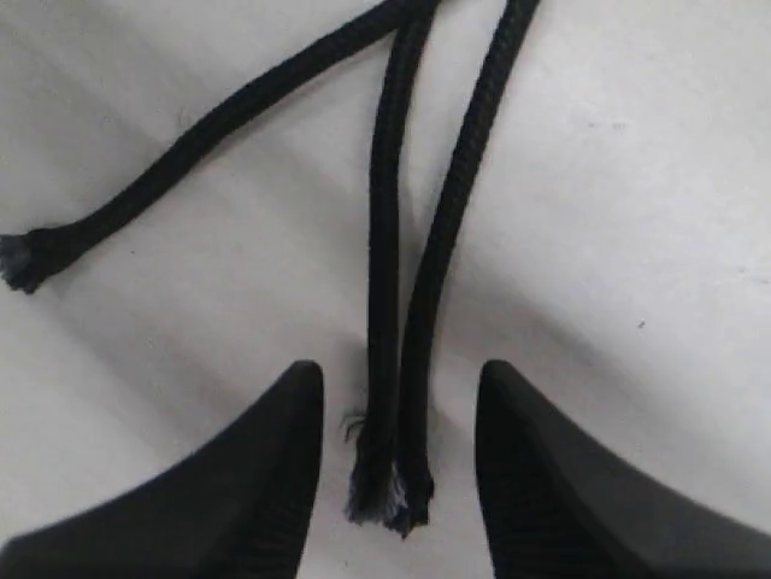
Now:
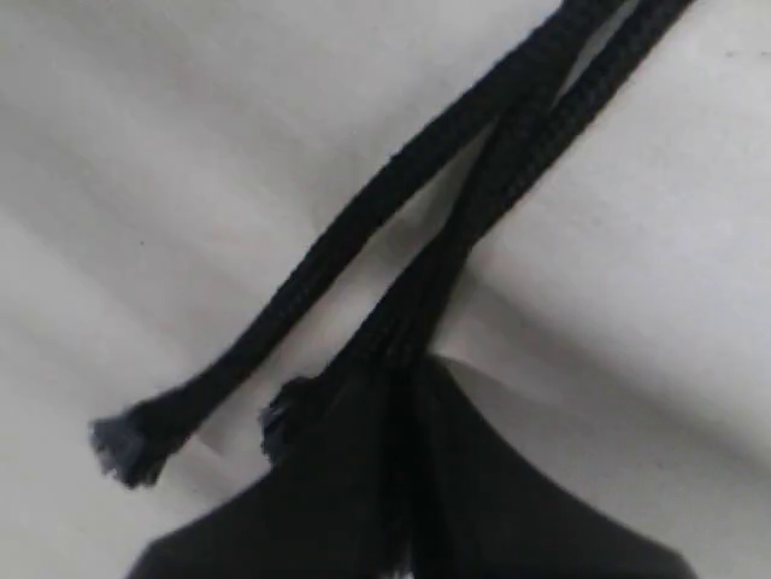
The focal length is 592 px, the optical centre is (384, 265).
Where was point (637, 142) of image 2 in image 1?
[500, 209]
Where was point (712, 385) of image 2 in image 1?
[556, 385]
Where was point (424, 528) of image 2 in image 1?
on the gripper
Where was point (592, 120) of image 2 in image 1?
[467, 193]
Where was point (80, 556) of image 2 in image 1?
hidden
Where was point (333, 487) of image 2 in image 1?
on the gripper
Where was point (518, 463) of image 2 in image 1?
on the gripper
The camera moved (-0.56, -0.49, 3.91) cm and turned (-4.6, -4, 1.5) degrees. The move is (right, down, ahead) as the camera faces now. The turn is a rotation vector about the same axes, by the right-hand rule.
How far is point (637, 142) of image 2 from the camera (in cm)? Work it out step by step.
Match in image 1: (500, 209)
Lens distortion: small
Without the rotation = (500, 209) rotated by (4.6, 4, -1.5) degrees = (543, 156)
Disparity in x = 543 − 637 = -94 px
Pixels from centre = 543 − 384 = 159 px
Depth = (focal length × move right − pixels from centre × move ahead) ÷ disparity = (592 × (-0.56) − 159 × 3.91) ÷ (-94) = (-331.52 − 621.69) ÷ (-94) = -953.21 ÷ (-94) = 10.1 cm
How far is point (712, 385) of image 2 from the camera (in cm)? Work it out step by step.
Match in image 1: (556, 385)
Lens distortion: small
Without the rotation = (556, 385) rotated by (4.6, 4, -1.5) degrees = (602, 333)
Disparity in x = 602 − 712 = -110 px
Pixels from centre = 602 − 384 = 218 px
Depth = (focal length × move right − pixels from centre × move ahead) ÷ disparity = (592 × (-0.56) − 218 × 3.91) ÷ (-110) = (-331.52 − 852.38) ÷ (-110) = -1183.9 ÷ (-110) = 10.8 cm
